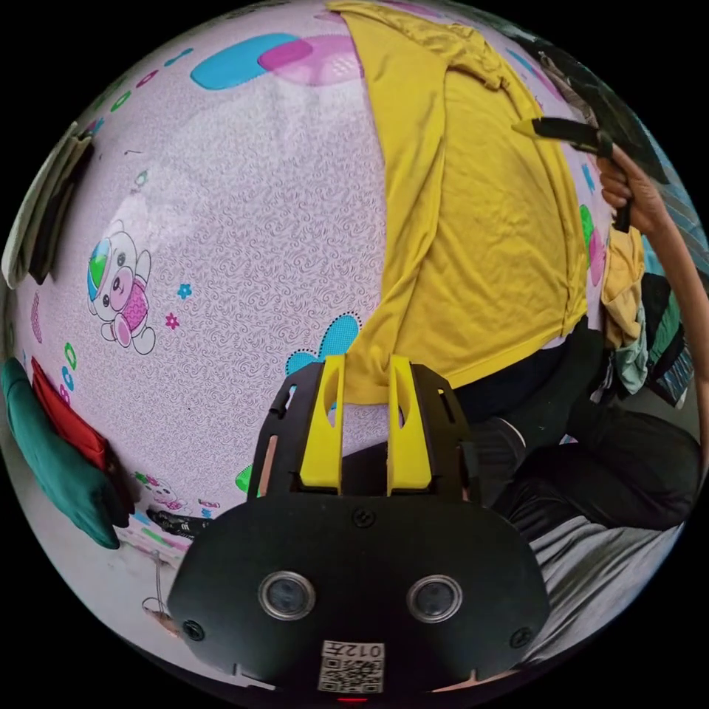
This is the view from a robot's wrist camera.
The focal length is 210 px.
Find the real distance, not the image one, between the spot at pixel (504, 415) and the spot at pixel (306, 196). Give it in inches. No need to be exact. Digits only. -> 15
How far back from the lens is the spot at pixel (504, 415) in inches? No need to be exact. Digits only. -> 11
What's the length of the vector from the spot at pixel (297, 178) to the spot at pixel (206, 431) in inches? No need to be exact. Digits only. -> 12
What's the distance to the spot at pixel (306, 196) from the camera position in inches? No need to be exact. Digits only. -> 6
